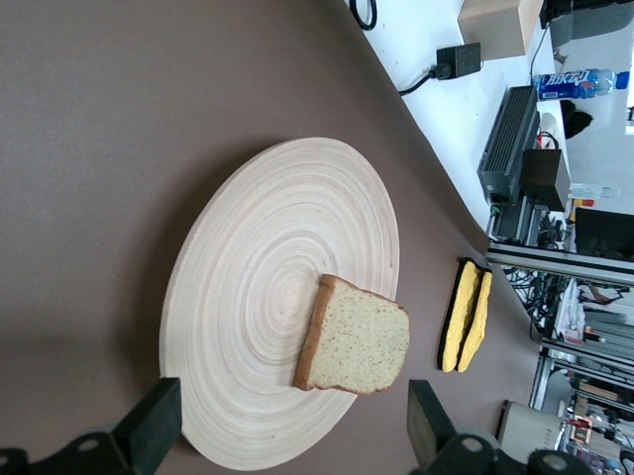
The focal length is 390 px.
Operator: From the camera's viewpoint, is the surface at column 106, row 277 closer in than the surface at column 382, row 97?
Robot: Yes.
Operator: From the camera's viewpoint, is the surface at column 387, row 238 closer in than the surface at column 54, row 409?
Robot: No.
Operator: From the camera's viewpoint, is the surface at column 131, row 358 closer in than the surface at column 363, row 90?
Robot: Yes.
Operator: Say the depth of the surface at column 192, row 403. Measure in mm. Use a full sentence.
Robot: The surface at column 192, row 403 lies at roughly 286 millimetres from the camera.
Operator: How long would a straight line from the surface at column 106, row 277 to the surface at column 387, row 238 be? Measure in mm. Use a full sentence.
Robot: A string stretched from the surface at column 106, row 277 to the surface at column 387, row 238 would measure 311 millimetres.
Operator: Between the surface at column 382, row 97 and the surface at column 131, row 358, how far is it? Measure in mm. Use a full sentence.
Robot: In the real scene, the surface at column 131, row 358 and the surface at column 382, row 97 are separated by 392 millimetres, point to point.
